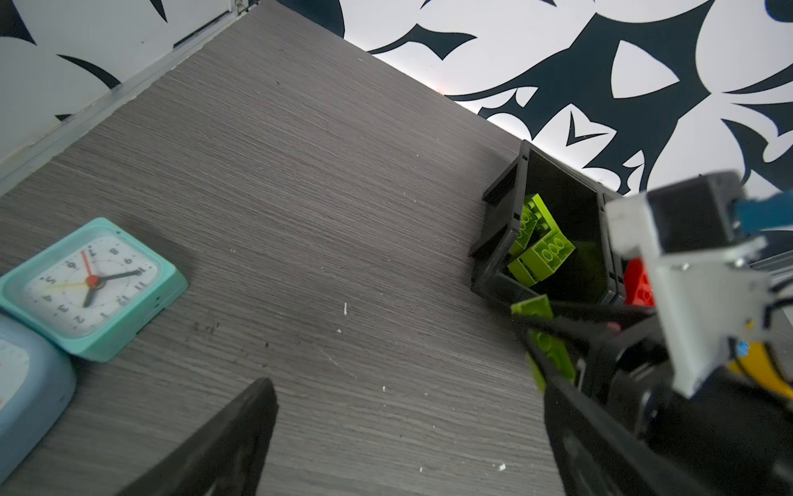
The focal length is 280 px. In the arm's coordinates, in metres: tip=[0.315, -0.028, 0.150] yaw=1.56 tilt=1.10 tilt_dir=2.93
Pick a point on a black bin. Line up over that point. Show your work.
Black bin: pixel (587, 280)
Where the gripper would land: (333, 421)
Gap right in the image ≈ 0.230 m
Gap up in the image ≈ 0.112 m
Image right, in the arm's axes = (cos(yaw), sin(yaw)) = (cos(1.56), sin(1.56)) = (0.011, 1.000)
Image up, in the arm's axes = (-sin(yaw), cos(yaw)) = (-1.000, 0.011)
Move = gap right · image right + gap up · image up = 0.230 · (0.011, 1.000) + 0.112 · (-1.000, 0.011) = (-0.109, 0.231) m
Target = tip + move = (0.315, -0.028) + (-0.109, 0.231) = (0.206, 0.203) m
Length of the move = √((-0.109)² + 0.231²) = 0.255 m
Already lined up (within 0.02 m)? 0.255 ≥ 0.02, so no
